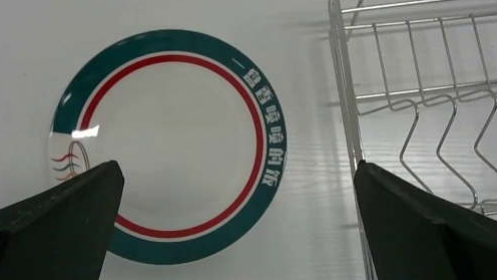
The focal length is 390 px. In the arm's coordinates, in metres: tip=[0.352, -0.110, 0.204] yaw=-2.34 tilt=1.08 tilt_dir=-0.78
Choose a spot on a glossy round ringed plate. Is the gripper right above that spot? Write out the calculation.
Glossy round ringed plate: at (171, 103)
Where the gripper would land: (239, 190)
Offset right in the picture ≈ -0.060 m
Offset up in the picture ≈ 0.076 m
Picture right, in the arm's axes = (cos(yaw), sin(yaw)) = (cos(-2.34), sin(-2.34)) = (-0.696, -0.718)
Picture up, in the arm's axes = (-sin(yaw), cos(yaw)) = (0.718, -0.696)
Move = offset right * picture right + offset up * picture up = -0.060 * (-0.696, -0.718) + 0.076 * (0.718, -0.696) = (0.096, -0.010) m
Target = tip + move = (0.352, -0.110) + (0.096, -0.010) = (0.448, -0.120) m
Distance to move = sqrt(0.096^2 + (-0.010)^2) = 0.097 m
Lined up (within 0.02 m)? 0.097 >= 0.02, so no
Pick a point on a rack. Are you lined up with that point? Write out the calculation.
Rack: at (452, 63)
Where the gripper would land: (239, 190)
Offset right in the picture ≈ 0.198 m
Offset up in the picture ≈ 0.114 m
Picture right, in the arm's axes = (cos(yaw), sin(yaw)) = (cos(-2.34), sin(-2.34)) = (-0.696, -0.718)
Picture up, in the arm's axes = (-sin(yaw), cos(yaw)) = (0.718, -0.696)
Move = offset right * picture right + offset up * picture up = 0.198 * (-0.696, -0.718) + 0.114 * (0.718, -0.696) = (-0.056, -0.222) m
Target = tip + move = (0.352, -0.110) + (-0.056, -0.222) = (0.296, -0.332) m
Distance to move = sqrt((-0.056)^2 + (-0.222)^2) = 0.229 m
Lined up (within 0.02 m)? 0.229 >= 0.02, so no
